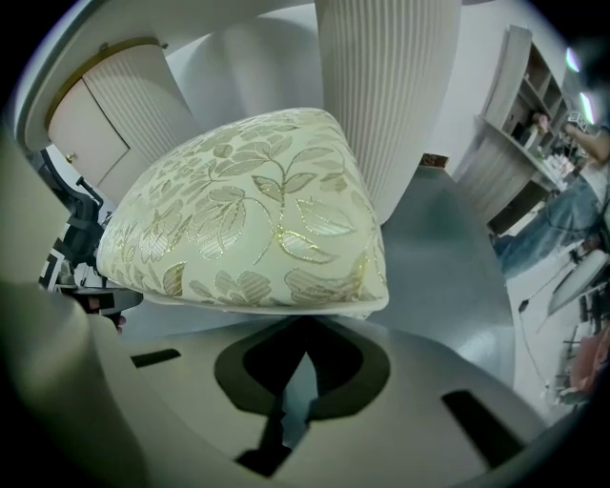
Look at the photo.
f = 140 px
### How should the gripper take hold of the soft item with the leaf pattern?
Grip it gently by its edge so the shiny stitched fabric doesn't get snagged.

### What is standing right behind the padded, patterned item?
A ribbed, pale column

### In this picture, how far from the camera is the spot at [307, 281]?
0.079 meters

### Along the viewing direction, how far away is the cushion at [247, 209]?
0.091 meters

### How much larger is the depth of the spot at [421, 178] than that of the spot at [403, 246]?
0.142 meters

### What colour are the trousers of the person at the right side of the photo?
The person's trousers are blue.

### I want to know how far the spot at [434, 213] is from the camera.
0.512 meters

